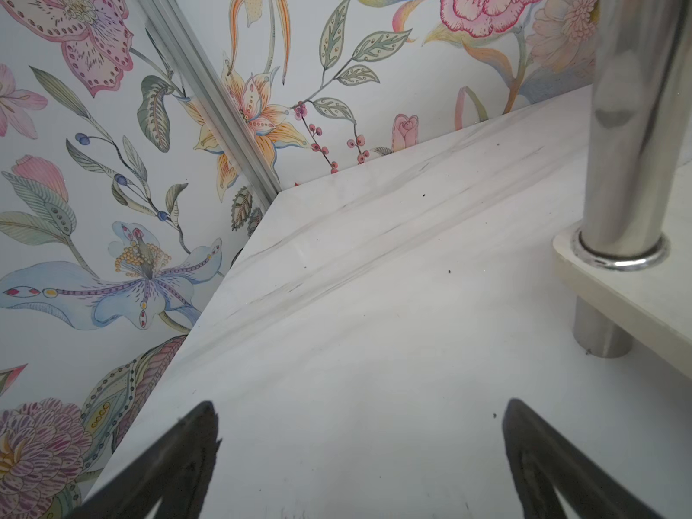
1. The spot at <604, 150> is further than the spot at <554, 466> by how much?
(A) 5.1 centimeters
(B) 8.0 centimeters
(C) 3.3 centimeters
(D) 12.5 centimeters
C
2. Which is nearest the camera out of the spot at <533, 37> and the spot at <93, 440>?
(A) the spot at <93, 440>
(B) the spot at <533, 37>
A
3. Find the distance between the spot at <322, 254> and the camera.
(A) 33.0 centimeters
(B) 6.5 centimeters
(C) 19.2 centimeters
(D) 11.2 centimeters
A
4. Say the depth of the spot at <309, 363>.
(A) 12.6 centimeters
(B) 22.8 centimeters
B
5. How far is the spot at <248, 55> from where the picture was taken?
(A) 46.0 centimeters
(B) 31.2 centimeters
(C) 21.2 centimeters
(D) 14.4 centimeters
A
